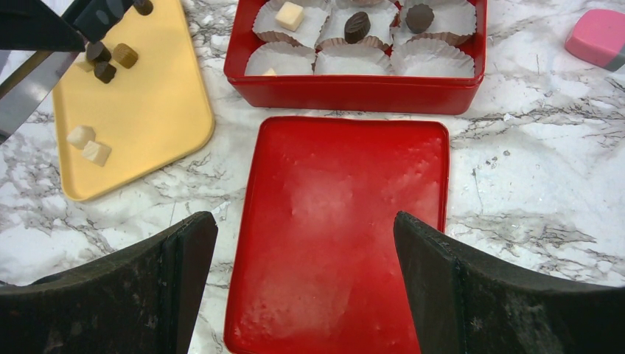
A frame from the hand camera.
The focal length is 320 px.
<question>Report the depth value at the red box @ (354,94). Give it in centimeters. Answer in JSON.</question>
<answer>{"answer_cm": 31}</answer>
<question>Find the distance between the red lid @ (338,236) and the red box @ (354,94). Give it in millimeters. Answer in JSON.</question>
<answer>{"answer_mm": 141}</answer>
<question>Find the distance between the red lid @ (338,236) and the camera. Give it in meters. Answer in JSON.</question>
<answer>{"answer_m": 0.32}</answer>
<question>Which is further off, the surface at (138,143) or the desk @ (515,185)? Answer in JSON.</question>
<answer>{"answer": "surface at (138,143)"}</answer>
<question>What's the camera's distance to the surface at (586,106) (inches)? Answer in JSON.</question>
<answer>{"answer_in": 12}</answer>
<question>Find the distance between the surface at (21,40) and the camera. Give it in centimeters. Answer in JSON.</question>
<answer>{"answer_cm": 22}</answer>
